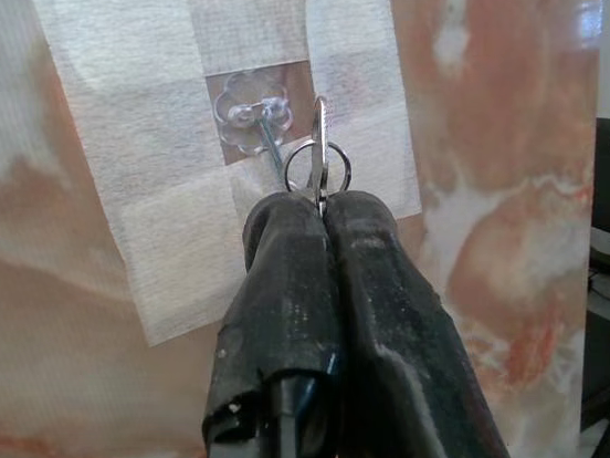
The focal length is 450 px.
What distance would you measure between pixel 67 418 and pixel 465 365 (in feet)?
0.36

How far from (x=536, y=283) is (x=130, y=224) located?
0.19 meters

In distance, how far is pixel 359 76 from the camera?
0.14 metres

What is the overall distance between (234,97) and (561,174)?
0.549 ft

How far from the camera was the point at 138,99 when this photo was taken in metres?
0.11

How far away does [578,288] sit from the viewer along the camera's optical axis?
239 millimetres

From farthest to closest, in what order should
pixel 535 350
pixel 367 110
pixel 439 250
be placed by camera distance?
pixel 535 350 > pixel 439 250 > pixel 367 110

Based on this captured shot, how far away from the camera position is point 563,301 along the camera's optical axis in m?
0.23

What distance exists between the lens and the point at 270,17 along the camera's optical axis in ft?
0.41

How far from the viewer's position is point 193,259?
12.9 centimetres

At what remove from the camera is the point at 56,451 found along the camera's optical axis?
122 mm

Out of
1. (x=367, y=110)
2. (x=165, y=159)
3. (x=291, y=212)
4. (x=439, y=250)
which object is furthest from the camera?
(x=439, y=250)

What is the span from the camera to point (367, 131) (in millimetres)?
151

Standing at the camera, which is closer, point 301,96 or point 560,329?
point 301,96

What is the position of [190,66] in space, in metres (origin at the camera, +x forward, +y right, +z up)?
(0.118, -0.031, 0.044)

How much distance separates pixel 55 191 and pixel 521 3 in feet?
0.61

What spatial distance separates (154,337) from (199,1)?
9.5 centimetres

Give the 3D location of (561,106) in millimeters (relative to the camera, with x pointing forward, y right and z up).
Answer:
(203, 117, 56)

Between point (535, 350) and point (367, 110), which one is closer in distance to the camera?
point (367, 110)

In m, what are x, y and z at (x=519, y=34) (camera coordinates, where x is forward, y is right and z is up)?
(0.181, 0.088, 0.080)

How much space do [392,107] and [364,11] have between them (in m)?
0.03

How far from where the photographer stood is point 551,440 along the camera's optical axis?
252 mm

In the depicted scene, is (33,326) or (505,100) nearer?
(33,326)
